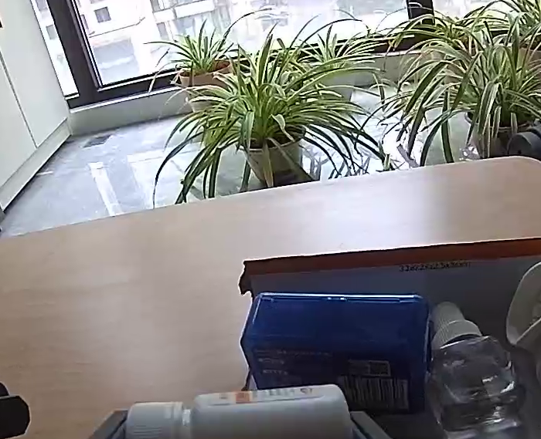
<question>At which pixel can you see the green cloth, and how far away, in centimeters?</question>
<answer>This image doesn't seem to have a green cloth in it.</answer>
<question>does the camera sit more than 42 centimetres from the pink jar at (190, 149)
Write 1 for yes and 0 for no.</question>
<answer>I can't find the pink jar in this picture.</answer>
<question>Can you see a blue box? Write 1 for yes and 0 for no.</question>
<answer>1</answer>
